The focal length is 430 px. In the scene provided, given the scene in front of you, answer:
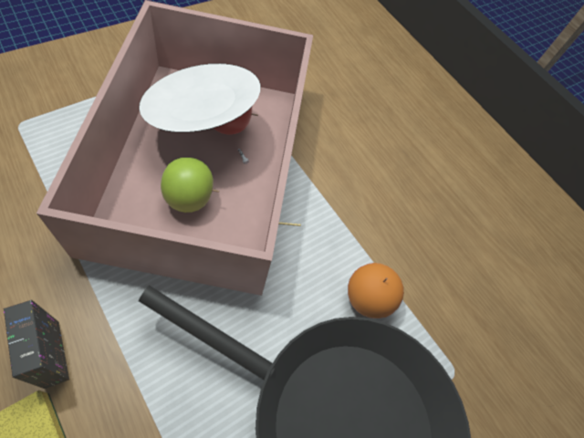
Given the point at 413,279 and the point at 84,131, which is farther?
the point at 413,279

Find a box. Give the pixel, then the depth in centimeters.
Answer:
(35,345), 41.5 centimeters

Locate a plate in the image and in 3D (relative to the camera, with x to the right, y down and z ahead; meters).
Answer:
[200, 98], at (-0.133, -0.174, 0.609)

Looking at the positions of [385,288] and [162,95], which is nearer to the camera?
[385,288]

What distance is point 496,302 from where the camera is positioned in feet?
2.022

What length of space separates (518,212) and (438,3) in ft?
1.333

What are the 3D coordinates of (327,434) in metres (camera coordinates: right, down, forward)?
(0.040, 0.250, 0.496)

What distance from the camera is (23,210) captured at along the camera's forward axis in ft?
1.881

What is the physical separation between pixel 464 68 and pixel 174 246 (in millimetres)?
638

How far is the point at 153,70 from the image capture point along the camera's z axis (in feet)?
2.334

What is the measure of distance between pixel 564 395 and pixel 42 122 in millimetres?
834

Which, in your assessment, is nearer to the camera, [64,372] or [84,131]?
[64,372]

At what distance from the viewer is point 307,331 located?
50.8 centimetres

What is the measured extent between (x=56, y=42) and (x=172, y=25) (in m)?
0.239

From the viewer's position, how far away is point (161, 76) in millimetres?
724

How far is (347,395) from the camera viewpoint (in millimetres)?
520

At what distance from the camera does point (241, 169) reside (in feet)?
2.152

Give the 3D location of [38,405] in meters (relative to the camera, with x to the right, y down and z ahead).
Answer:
(-0.270, 0.199, 0.442)

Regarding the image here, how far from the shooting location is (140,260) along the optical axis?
52.3cm
